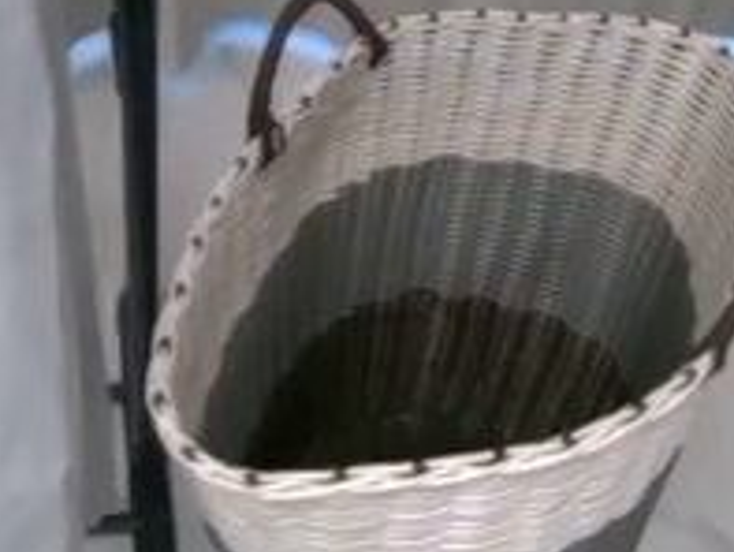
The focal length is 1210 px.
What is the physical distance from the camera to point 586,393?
113.7 centimetres

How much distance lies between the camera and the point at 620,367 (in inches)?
43.40

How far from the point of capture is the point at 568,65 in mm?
963

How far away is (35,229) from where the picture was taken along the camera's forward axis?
523 millimetres

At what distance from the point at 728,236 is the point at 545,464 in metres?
0.33

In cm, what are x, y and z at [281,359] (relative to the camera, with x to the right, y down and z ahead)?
(-7.3, 7.0, 99.9)

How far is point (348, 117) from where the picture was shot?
2.941 ft

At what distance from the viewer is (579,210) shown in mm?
1063

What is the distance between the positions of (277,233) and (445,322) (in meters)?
0.32

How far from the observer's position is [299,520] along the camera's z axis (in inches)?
25.51

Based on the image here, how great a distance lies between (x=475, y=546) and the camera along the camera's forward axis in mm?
696

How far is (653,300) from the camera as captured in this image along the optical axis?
1037mm

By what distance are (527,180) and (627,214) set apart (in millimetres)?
91

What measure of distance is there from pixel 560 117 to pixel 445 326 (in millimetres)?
251

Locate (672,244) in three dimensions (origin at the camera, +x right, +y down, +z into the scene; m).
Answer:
(0.253, -0.027, 1.012)

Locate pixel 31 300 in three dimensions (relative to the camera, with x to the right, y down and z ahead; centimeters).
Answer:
(-15.3, 1.1, 54.1)

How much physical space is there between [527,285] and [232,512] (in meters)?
0.52
